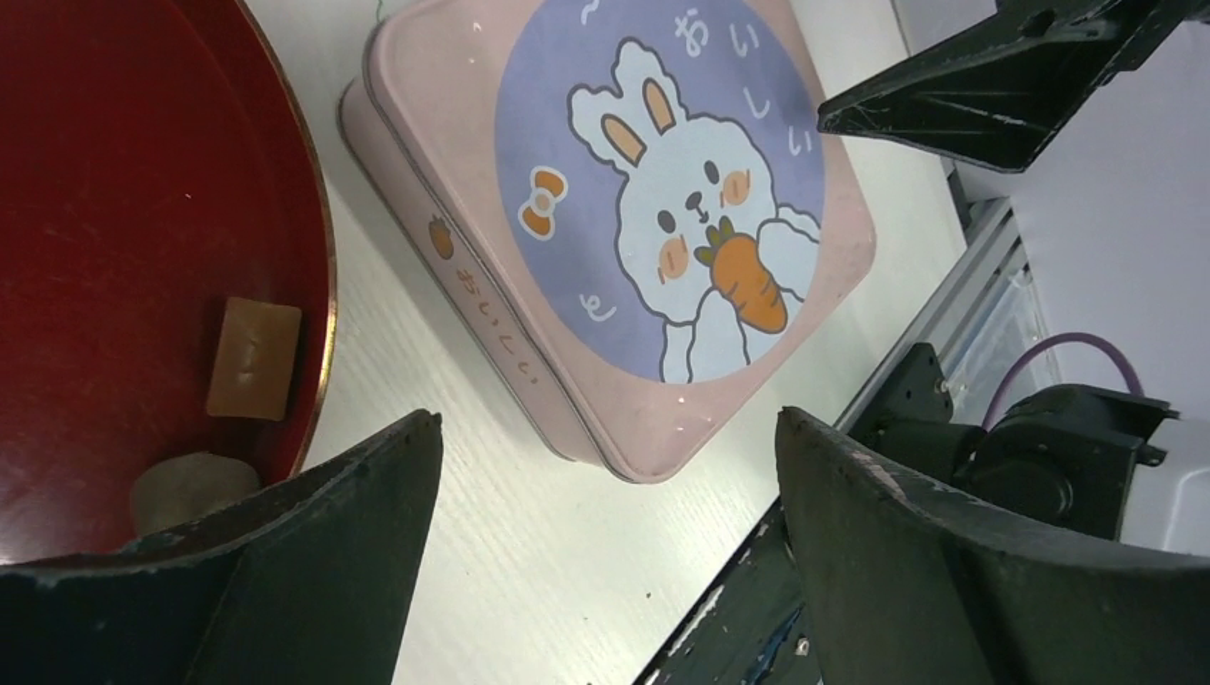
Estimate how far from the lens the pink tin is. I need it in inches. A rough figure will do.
9 inches

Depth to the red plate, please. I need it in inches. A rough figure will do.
7 inches

